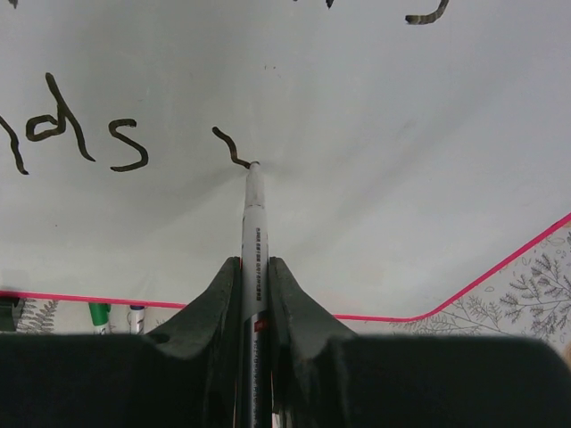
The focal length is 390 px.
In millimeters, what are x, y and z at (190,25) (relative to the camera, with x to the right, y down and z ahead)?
(-31, -62, 124)

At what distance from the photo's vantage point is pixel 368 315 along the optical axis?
0.321 metres

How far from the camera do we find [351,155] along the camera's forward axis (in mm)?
176

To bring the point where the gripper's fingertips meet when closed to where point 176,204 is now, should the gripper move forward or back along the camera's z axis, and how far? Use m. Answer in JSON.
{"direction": "forward", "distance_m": 0.042}

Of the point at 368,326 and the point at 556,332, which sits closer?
the point at 368,326

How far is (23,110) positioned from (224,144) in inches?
3.09

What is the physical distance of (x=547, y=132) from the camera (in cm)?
17.7

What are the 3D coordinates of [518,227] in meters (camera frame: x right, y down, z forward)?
(0.137, 0.008, 0.236)

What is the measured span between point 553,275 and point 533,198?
273 mm

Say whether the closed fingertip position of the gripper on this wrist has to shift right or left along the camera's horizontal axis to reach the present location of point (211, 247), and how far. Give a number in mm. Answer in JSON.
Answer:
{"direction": "left", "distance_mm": 31}

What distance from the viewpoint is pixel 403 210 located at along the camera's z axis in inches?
8.34

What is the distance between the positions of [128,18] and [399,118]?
10.8cm

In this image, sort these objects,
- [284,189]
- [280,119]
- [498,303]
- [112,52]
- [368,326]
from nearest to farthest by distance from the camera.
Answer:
[112,52], [280,119], [284,189], [368,326], [498,303]

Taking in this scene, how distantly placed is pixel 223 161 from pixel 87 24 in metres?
0.073

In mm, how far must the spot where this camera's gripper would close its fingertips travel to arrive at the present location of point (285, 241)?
75

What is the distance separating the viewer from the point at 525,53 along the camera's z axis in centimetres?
14.6

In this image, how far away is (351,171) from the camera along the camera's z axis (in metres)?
0.184

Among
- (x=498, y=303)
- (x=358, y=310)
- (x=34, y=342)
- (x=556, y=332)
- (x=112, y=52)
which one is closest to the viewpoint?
(x=34, y=342)

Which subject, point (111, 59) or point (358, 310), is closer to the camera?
point (111, 59)

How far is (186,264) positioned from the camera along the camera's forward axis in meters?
0.235

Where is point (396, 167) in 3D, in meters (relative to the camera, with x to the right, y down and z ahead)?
(0.051, -0.022, 0.184)

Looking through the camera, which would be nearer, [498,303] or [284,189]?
[284,189]

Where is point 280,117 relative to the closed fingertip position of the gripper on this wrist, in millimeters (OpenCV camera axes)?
(10, -59, 7)

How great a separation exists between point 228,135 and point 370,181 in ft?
0.241

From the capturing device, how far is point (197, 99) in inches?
5.73

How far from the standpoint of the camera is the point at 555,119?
172 millimetres

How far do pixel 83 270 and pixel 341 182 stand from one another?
0.165 meters
